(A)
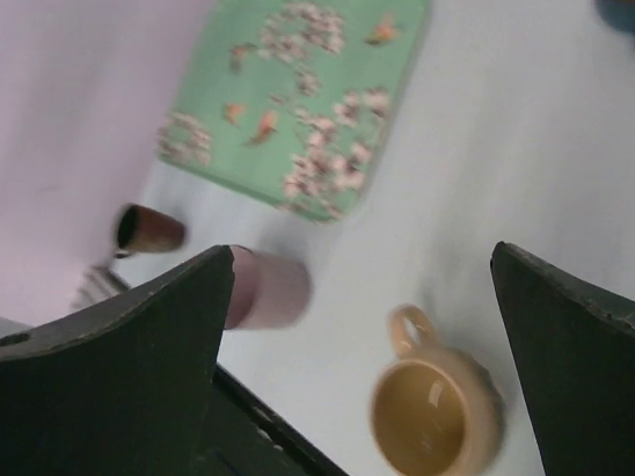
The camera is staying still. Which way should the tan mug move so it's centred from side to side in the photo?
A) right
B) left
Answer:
B) left
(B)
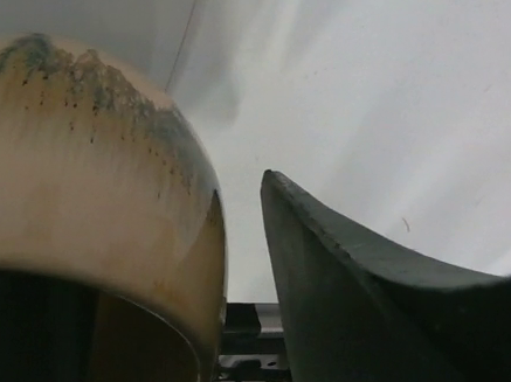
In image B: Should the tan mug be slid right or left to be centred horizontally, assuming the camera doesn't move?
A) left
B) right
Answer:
B) right
